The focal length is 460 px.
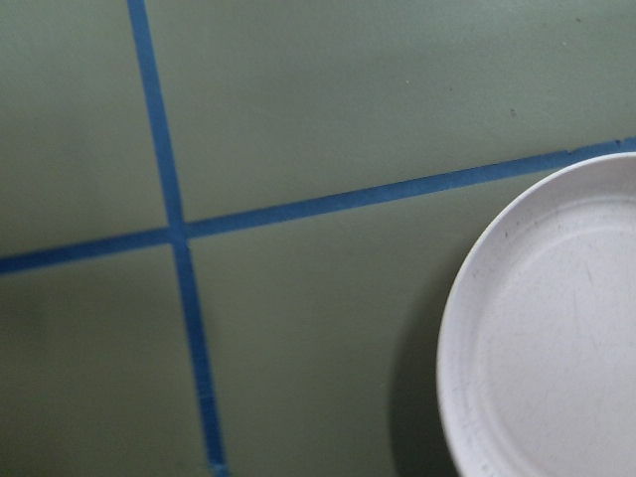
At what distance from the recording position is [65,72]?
25.9 cm

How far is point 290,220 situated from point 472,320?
11.3 cm

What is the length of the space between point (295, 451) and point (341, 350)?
6.1cm

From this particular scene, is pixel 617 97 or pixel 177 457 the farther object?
pixel 617 97

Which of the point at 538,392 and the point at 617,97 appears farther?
the point at 617,97

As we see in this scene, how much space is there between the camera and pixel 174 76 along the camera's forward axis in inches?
10.32

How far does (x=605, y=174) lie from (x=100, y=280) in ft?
0.921

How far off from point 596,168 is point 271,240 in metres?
0.179

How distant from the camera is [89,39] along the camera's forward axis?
0.856 feet

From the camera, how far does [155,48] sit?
0.861 ft

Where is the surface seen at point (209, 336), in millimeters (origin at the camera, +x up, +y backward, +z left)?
(-53, -256, 60)

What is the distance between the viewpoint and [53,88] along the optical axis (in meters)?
0.258

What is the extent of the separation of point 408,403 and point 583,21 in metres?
0.250

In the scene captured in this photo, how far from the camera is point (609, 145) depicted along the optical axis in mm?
274

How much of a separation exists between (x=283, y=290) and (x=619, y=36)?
25.3 centimetres

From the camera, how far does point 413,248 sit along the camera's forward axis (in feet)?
0.868

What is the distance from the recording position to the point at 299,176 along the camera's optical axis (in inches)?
10.36

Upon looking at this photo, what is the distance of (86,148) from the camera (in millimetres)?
258

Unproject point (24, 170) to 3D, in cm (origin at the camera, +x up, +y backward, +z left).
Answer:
(3.9, -25.5, 16.3)

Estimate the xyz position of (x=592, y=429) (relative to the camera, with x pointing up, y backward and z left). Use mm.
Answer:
(-104, -253, -151)
